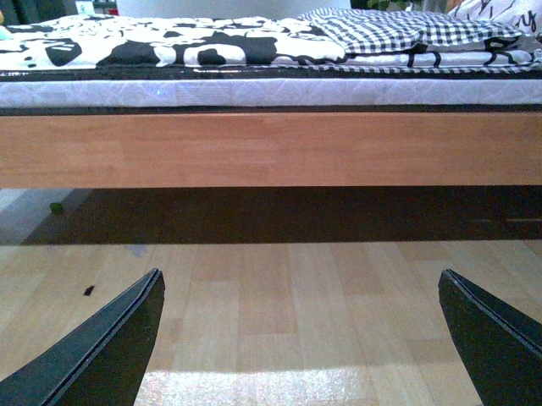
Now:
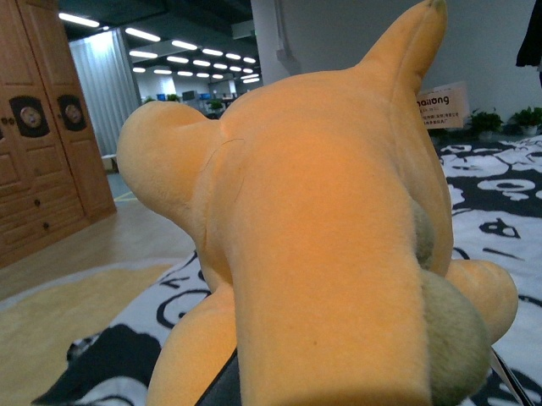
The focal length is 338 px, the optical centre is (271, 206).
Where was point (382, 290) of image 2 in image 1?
moved
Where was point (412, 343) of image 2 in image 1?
moved
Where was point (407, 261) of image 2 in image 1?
moved
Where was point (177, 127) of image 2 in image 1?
out of view
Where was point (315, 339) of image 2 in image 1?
moved
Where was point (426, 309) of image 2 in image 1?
moved
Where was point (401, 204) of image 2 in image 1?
moved
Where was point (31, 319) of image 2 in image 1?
out of view
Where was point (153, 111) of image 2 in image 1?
out of view
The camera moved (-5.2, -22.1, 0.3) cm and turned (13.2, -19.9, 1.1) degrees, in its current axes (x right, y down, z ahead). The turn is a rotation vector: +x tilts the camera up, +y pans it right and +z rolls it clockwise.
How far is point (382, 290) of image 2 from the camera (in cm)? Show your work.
Same point in image 1: it moved, so can't triangulate
Estimated depth ≈ 5.9 cm
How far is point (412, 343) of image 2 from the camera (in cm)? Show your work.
Same point in image 1: it moved, so can't triangulate
Estimated depth ≈ 5.6 cm
